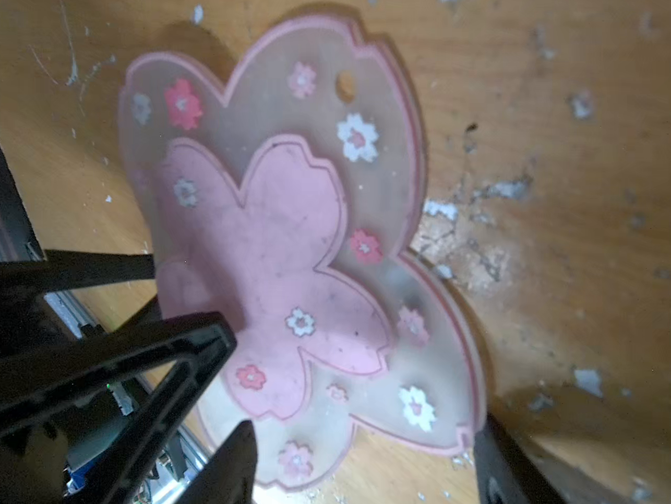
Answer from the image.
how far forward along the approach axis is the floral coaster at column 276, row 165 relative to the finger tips 42 millimetres
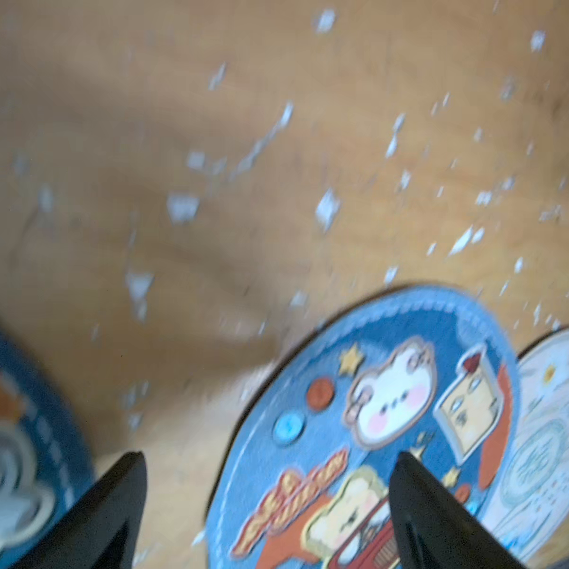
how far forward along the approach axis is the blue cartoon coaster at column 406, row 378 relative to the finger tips 51 millimetres
